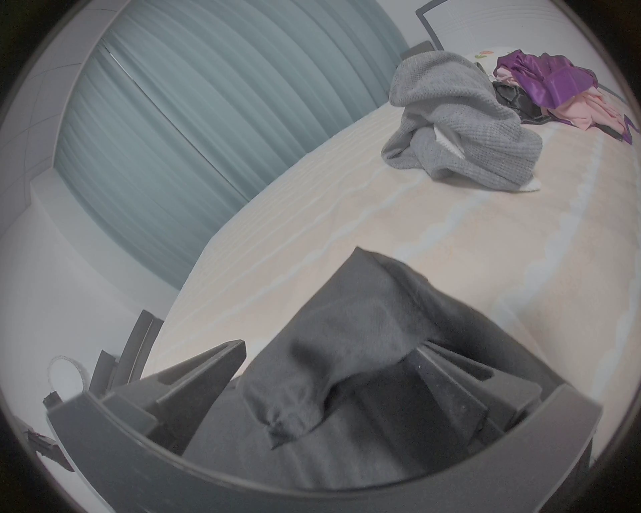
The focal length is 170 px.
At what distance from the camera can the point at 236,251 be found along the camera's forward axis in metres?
0.424

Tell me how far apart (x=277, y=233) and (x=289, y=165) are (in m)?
1.072

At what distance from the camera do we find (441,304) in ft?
0.255

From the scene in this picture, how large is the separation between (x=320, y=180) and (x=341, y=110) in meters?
1.020

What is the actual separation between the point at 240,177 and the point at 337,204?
1249mm

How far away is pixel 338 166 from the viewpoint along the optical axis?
36.8 cm

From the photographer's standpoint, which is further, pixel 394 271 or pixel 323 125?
pixel 323 125

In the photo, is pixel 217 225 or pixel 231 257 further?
pixel 217 225

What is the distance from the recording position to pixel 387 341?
83 mm

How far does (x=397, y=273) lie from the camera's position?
4.30 inches

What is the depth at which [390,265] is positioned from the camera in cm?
11.7

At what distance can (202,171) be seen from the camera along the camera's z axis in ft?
3.588

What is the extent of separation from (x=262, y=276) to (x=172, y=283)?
241.2cm

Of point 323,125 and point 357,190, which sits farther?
point 323,125

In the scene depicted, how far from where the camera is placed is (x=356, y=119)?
3.274ft

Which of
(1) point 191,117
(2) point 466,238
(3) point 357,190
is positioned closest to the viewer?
(2) point 466,238

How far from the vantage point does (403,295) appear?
0.313 feet

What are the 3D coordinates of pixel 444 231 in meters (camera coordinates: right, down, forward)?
(0.097, -0.020, 0.116)

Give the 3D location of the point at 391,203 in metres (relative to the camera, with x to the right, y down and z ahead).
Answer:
(0.077, -0.057, 0.174)

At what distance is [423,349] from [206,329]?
32.1 centimetres

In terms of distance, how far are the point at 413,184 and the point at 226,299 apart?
0.328m

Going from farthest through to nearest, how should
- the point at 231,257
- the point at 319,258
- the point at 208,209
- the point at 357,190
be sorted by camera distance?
the point at 208,209 > the point at 231,257 > the point at 357,190 > the point at 319,258

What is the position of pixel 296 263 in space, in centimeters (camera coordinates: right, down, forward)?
(-3.0, 0.8, 21.3)
